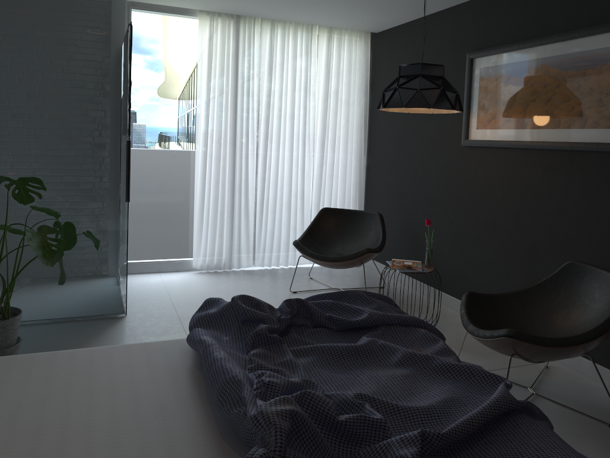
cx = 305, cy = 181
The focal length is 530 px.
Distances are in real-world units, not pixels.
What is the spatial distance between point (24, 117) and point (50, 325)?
4.62 ft

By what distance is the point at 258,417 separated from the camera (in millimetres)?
1241

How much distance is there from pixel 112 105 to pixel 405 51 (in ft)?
9.02

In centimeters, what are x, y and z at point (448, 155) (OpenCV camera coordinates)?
(119, -22, 439)

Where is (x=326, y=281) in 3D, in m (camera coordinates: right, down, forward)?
(0.21, 0.94, 5.01)

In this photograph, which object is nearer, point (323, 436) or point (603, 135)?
point (323, 436)

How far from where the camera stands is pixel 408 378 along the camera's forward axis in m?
1.79

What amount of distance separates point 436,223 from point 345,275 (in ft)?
3.86

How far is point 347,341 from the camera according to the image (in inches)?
82.5

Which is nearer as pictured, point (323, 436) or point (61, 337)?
point (323, 436)

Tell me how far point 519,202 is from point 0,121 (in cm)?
352

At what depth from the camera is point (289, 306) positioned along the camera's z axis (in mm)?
2242

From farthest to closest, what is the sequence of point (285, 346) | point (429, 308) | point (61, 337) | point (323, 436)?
point (429, 308)
point (61, 337)
point (285, 346)
point (323, 436)

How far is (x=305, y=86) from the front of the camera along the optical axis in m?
5.34

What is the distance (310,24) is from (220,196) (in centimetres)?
195

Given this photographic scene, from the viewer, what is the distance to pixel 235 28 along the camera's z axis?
5.04 meters

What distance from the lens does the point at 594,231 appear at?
310 cm

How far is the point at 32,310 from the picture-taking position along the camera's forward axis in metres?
3.59

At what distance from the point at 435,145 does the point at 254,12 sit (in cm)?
204

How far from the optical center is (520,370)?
3.17m

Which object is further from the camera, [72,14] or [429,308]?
[429,308]

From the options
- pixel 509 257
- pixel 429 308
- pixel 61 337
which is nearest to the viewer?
pixel 61 337

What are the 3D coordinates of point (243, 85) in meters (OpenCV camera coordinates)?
(-0.59, -0.94, 5.13)
